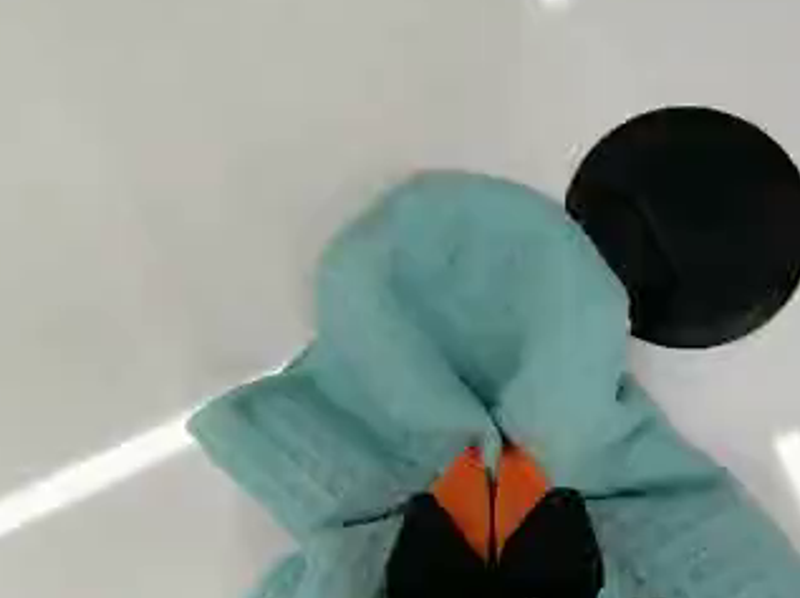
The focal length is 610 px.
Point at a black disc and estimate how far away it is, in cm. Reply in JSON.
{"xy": [685, 195], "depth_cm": 22.1}
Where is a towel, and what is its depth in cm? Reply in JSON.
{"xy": [473, 314], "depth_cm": 20.9}
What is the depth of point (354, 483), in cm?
19.8
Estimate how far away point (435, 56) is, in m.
0.23
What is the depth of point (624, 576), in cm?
18.9
